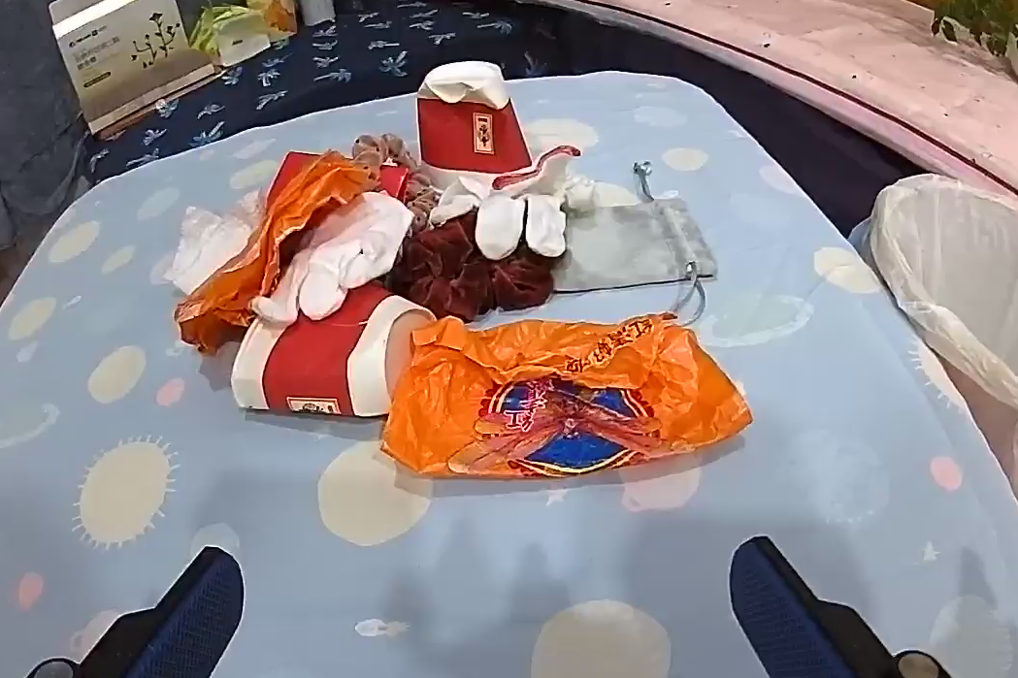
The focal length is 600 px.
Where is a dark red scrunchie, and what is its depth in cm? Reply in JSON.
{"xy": [469, 270], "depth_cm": 30.0}
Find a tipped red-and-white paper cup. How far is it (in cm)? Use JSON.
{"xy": [314, 367], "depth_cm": 25.9}
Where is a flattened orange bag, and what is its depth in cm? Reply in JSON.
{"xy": [567, 402], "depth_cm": 26.1}
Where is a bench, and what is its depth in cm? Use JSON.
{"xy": [480, 673], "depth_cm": 19.5}
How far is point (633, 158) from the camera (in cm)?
41.4
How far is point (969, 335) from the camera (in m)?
0.246
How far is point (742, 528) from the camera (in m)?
0.221
